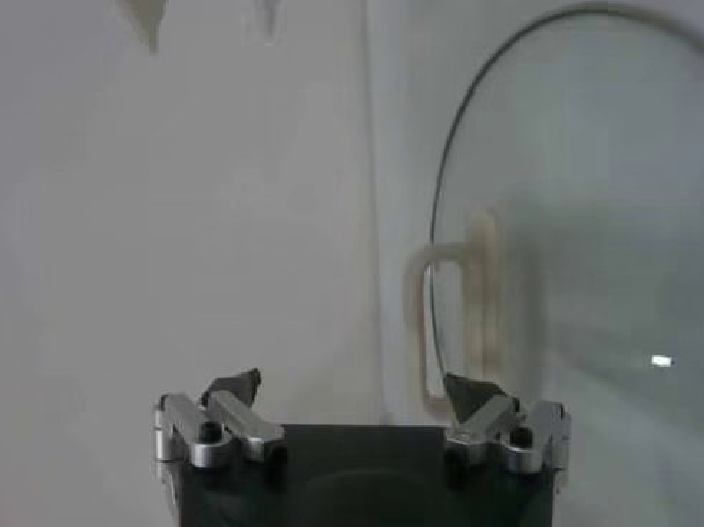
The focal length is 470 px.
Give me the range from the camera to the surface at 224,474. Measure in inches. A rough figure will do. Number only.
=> 5
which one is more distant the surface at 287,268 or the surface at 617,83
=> surface at 287,268
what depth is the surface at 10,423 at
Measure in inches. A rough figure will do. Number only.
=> 22
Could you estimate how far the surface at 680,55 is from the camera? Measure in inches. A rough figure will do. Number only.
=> 6
